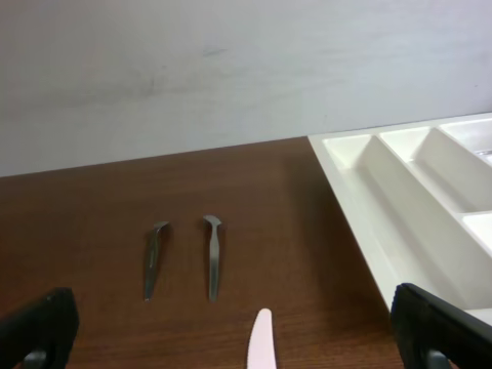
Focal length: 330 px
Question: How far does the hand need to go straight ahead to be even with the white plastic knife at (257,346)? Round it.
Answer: The approach-axis offset between the TCP and the white plastic knife at (257,346) is 11 cm.

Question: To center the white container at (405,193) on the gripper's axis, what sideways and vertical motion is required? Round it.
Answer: The in-plane displacement from the gripper axis to the white container at (405,193) amounts to 19 cm right and 10 cm down.

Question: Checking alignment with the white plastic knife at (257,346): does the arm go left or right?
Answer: Compared with the jaws, the white plastic knife at (257,346) is off to the right.

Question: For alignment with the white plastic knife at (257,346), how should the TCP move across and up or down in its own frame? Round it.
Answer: The sideways and vertical offset from the gripper's axis to the white plastic knife at (257,346) is 2 cm right and 16 cm down.

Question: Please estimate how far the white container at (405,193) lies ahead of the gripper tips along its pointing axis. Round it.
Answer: For the fingertips to be even with the white container at (405,193), the arm must advance 26 cm.

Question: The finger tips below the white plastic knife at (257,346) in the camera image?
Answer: No.

